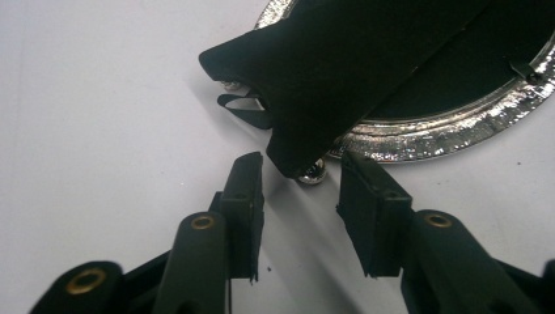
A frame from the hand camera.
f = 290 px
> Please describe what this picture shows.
Two black gripper jaws are open near a rounded object with a textured silver rim and a black backing, which lies on a pale surface.
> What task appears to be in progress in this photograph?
Reaching to grasp an object
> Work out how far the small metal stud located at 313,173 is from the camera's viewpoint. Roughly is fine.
Roughly 11 cm.
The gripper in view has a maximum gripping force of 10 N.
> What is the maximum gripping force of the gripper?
10 N
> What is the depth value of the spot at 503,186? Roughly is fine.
It's 11 cm away.
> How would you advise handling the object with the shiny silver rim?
Grip it gently and avoid scraping its shiny rim.
